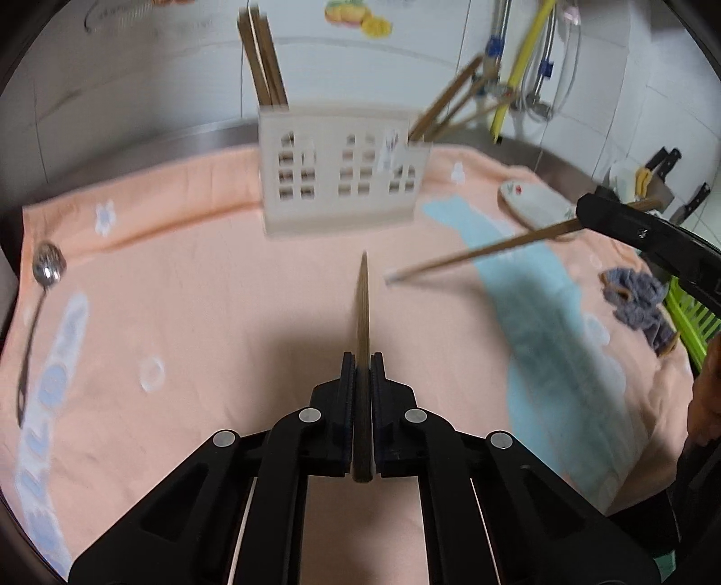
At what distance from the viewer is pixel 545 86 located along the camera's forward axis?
15.08 inches

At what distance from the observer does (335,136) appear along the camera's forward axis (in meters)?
0.229

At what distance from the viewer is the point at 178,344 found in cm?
18.2

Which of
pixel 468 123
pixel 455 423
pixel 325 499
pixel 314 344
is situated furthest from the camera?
pixel 468 123

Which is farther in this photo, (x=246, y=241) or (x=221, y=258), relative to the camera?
(x=246, y=241)

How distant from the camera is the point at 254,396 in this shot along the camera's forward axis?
0.167 m

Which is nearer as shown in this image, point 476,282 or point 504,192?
point 476,282

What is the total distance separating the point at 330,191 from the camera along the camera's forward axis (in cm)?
27.3

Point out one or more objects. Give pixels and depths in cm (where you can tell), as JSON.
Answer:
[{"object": "wooden chopstick", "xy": [363, 315]}, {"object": "white dish", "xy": [536, 203], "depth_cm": 45.8}, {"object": "slotted metal spoon", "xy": [38, 306]}, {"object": "cream utensil holder", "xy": [345, 173], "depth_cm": 26.4}]

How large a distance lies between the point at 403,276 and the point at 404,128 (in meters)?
0.154

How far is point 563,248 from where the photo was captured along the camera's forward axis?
0.368 metres

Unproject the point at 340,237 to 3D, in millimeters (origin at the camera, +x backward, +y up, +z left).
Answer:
(-306, 60, 25)

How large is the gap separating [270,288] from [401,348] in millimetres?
124

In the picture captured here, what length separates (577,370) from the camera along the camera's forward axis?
0.207m

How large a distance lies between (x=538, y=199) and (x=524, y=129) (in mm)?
172

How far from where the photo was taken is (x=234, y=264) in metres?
0.253

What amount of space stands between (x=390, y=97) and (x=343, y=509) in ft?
1.537

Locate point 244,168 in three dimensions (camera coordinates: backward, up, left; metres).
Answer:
(-0.295, 0.149, 0.144)
